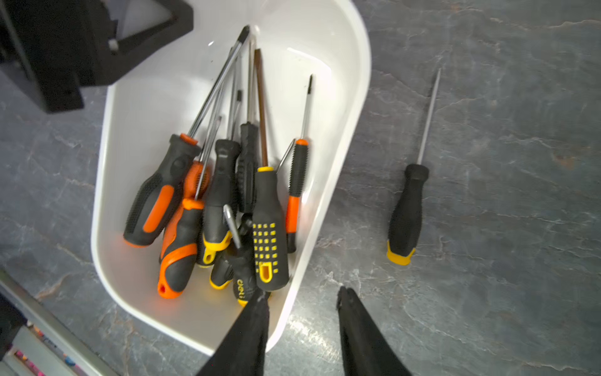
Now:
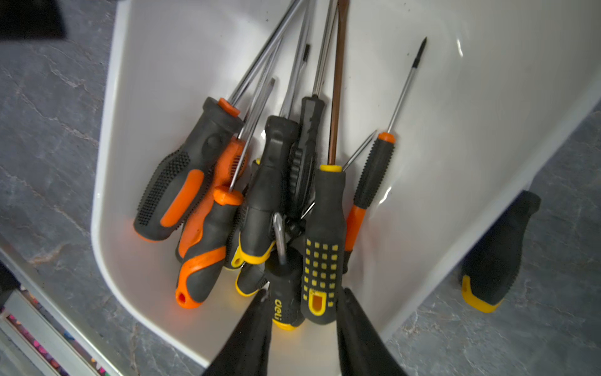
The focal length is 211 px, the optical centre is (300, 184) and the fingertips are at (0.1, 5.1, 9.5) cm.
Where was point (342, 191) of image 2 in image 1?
[276, 185]
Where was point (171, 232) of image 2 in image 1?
[153, 238]
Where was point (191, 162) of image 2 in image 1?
[163, 180]
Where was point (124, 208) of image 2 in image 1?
[115, 225]
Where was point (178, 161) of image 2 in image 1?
[154, 180]
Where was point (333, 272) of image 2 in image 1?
[274, 244]
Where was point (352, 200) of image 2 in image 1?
[288, 193]
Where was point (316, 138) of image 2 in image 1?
[254, 151]
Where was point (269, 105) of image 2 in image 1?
[219, 134]
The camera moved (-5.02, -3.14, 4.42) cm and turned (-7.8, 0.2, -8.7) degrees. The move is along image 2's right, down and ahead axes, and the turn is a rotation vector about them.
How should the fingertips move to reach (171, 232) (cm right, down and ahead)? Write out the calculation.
Match in image 1: (153, 238)
Lens distortion: small
With the camera's turn undone = (153, 238) rotated by (7.8, -0.2, 8.7) degrees = (150, 186)
Disparity in y = 186 − 232 = -46 px
Pixels from centre = 186 − 184 = 2 px
Depth = (focal length × move down − pixels from centre × move ahead) ÷ disparity = (211 × (-3.14) − 2 × 4.42) ÷ (-46) = (-662.54 − 8.84) ÷ (-46) = -671.38 ÷ (-46) = 14.6 cm
Right of the camera ≈ -9.0 cm
Down from the camera ≈ 3.1 cm
From the fingertips = (right, down, depth) − fingertips = (-9.0, 3.1, 14.6) − (0.1, 5.1, 9.5) = (-9.1, -2.0, 5.1) cm
Between the fingers? no
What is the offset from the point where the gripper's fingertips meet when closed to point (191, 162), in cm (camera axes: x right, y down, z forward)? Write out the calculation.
Match in image 1: (163, 180)
Lens distortion: small
With the camera's turn undone = (163, 180) rotated by (7.8, -0.2, 8.7) degrees = (164, 130)
Disparity in y = 130 − 162 = -32 px
Pixels from centre = 130 − 184 = -54 px
Depth = (focal length × move down − pixels from centre × move ahead) ÷ disparity = (211 × (-3.14) − (-54) × 4.42) ÷ (-32) = (-662.54 − (-238.68)) ÷ (-32) = -423.86 ÷ (-32) = 13.2 cm
Right of the camera ≈ -6.8 cm
Down from the camera ≈ -1.2 cm
From the fingertips = (right, down, depth) − fingertips = (-6.8, -1.2, 13.2) − (0.1, 5.1, 9.5) = (-6.9, -6.3, 3.7) cm
Between the fingers? no
